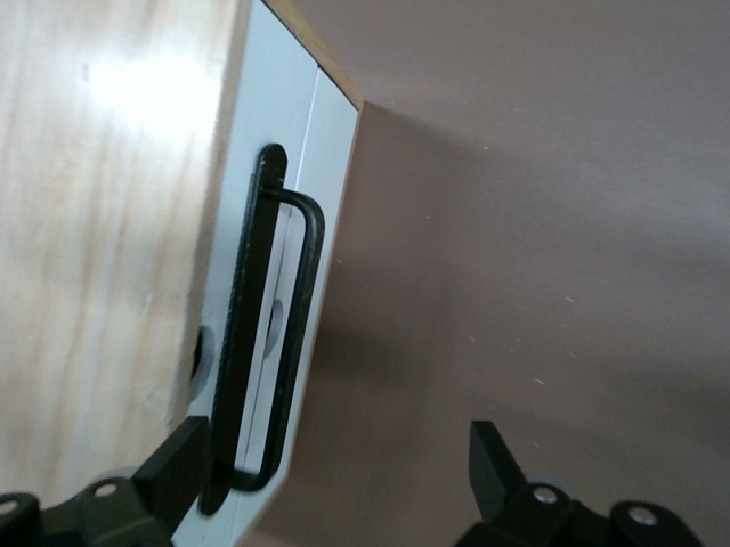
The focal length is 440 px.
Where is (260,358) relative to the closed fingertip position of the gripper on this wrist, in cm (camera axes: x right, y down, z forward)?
(-4.9, -1.8, 7.8)

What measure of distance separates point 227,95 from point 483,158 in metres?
0.231

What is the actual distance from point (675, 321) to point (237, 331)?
317 mm

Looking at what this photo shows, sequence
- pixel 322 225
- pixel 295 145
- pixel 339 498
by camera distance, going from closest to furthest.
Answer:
pixel 322 225 < pixel 295 145 < pixel 339 498

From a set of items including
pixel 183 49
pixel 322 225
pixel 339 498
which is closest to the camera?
pixel 183 49

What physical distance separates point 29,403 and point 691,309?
41.9 centimetres

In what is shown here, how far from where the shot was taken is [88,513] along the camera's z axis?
0.313ft

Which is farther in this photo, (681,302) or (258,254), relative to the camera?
(681,302)

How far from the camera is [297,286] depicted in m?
0.218

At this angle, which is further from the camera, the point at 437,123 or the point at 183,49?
the point at 437,123

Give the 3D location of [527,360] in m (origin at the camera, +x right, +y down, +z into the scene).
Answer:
(0.128, 0.067, 0.356)

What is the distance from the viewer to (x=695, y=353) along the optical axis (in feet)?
1.081

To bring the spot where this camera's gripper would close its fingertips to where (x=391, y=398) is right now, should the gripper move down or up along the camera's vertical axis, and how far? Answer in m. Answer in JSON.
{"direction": "down", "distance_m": 0.042}

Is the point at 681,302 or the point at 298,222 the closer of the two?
the point at 298,222

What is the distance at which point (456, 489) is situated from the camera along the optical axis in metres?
0.379

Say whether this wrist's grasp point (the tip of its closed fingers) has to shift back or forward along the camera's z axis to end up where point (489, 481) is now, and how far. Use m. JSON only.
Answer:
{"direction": "back", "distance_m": 0.039}

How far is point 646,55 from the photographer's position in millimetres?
318

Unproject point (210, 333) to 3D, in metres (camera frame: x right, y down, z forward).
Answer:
(-0.072, 0.025, 0.200)

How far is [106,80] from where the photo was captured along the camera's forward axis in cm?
17.8

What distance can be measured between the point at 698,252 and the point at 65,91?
0.400 m

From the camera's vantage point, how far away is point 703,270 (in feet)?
1.061

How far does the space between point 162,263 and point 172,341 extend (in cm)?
3.3

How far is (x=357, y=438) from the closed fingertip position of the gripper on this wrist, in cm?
24.3

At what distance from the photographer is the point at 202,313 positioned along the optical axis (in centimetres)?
19.1

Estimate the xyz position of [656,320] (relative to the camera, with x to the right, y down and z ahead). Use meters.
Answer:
(0.219, 0.032, 0.333)

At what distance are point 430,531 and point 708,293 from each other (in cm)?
29.7

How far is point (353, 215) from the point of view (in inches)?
14.80
